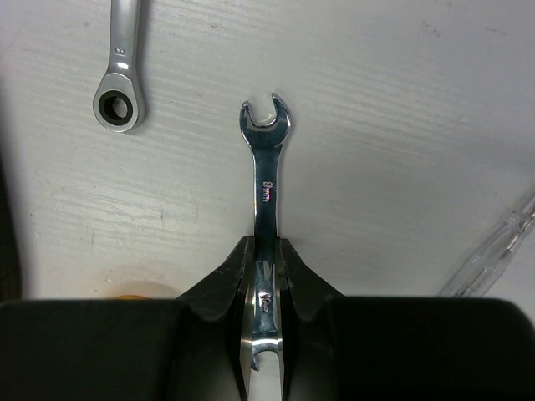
The distance separating the thin open-ended wrench @ x=263, y=159 from the fingertips is 1.6 inches.
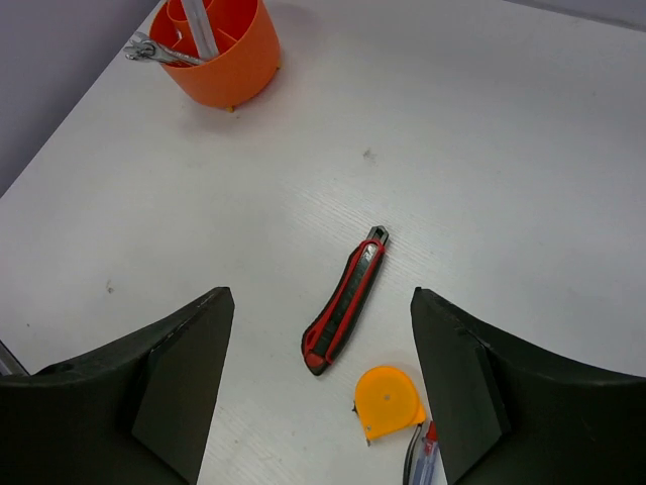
The distance separating the orange tape measure from the fingertips is 9.4 inches.
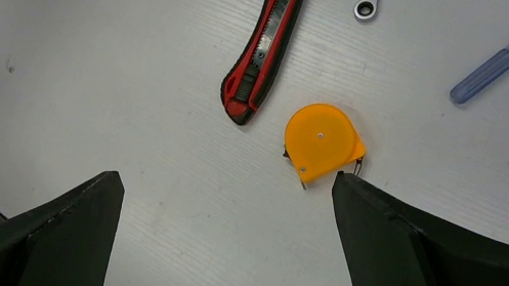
The distance separating the tape measure @ x=322, y=139 from the fingertips is 7.3 inches.
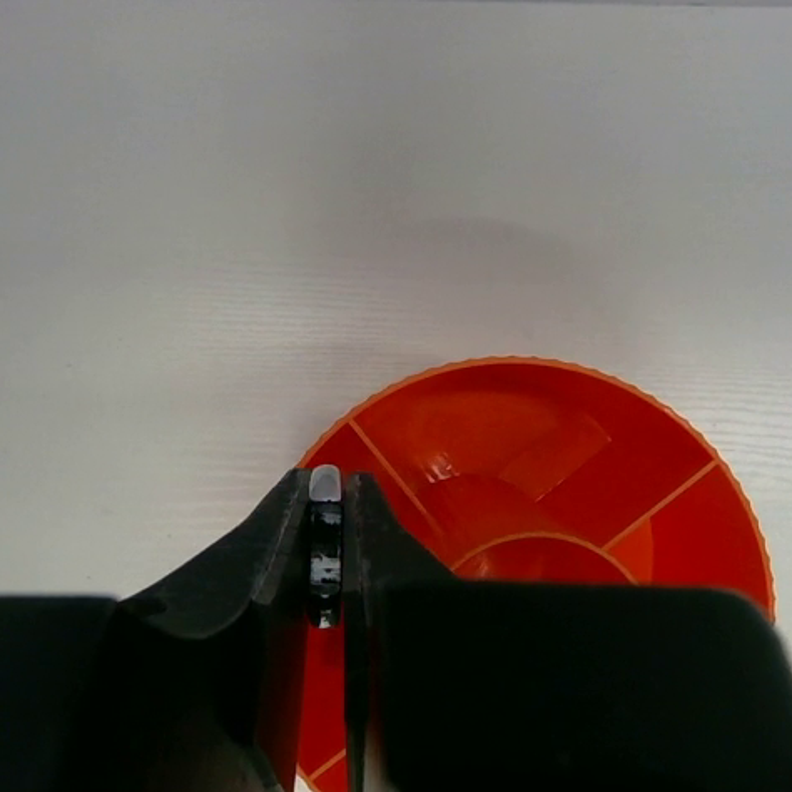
The distance separating the tub @ x=560, y=451 from the fingertips is 4.9 inches.
